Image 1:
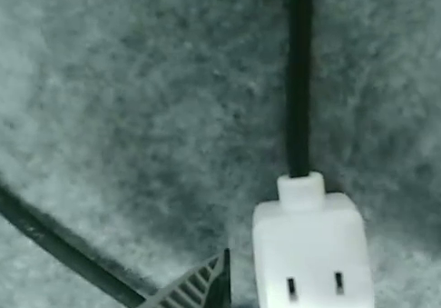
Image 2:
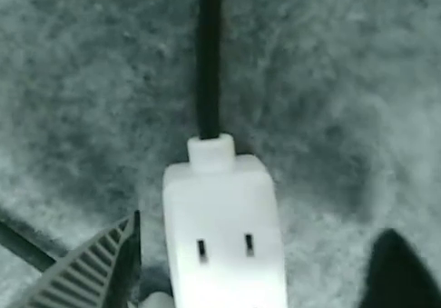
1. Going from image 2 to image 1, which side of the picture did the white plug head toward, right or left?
Right
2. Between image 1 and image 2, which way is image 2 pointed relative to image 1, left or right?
Right
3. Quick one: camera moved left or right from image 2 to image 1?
Left
